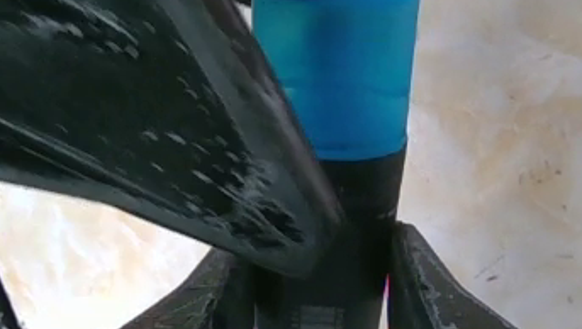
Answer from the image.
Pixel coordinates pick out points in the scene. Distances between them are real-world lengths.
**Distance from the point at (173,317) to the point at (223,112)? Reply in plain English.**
The 3D distance between the point at (223,112) and the point at (173,317) comes to 0.030 m.

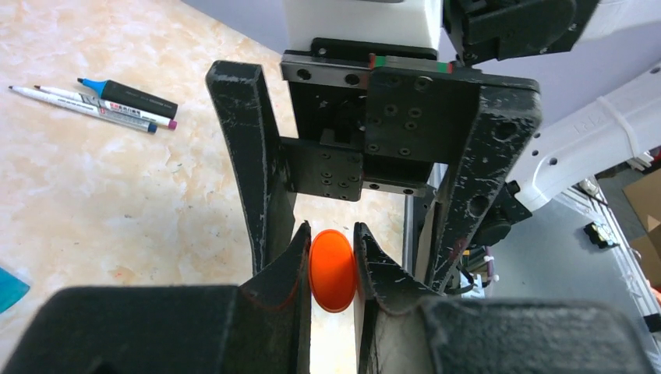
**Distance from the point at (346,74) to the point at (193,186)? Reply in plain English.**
The 3D distance between the point at (193,186) and the point at (346,74) comes to 0.279 m.

